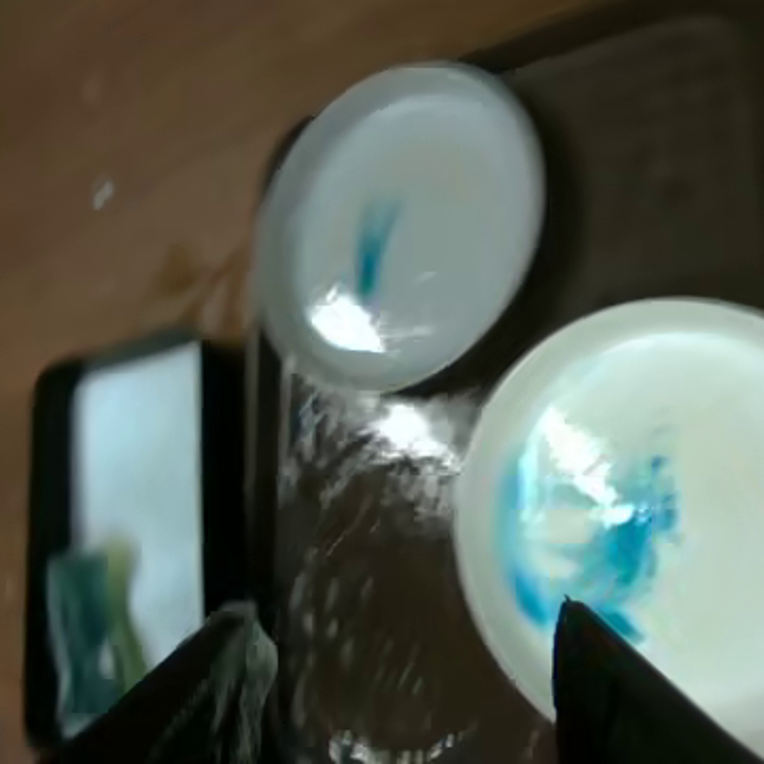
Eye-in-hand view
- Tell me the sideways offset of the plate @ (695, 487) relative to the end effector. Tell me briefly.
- 12.1 centimeters to the right.
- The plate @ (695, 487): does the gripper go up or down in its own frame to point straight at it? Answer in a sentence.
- The gripper should go down.
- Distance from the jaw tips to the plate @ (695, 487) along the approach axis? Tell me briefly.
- About 17.5 centimeters.
